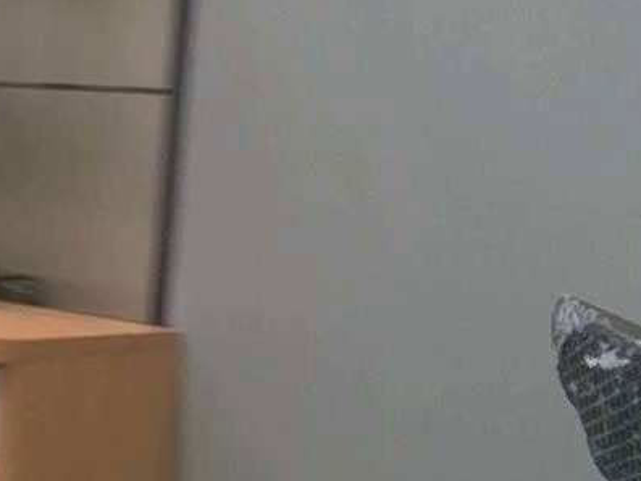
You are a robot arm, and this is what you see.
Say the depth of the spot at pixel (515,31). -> It's roughly 70.2 cm from the lens.
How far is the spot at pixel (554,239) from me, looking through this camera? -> It's about 71.7 cm away.
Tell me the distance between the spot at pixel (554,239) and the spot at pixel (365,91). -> 18.7 cm
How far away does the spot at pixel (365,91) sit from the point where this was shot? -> It's 73.6 cm away.
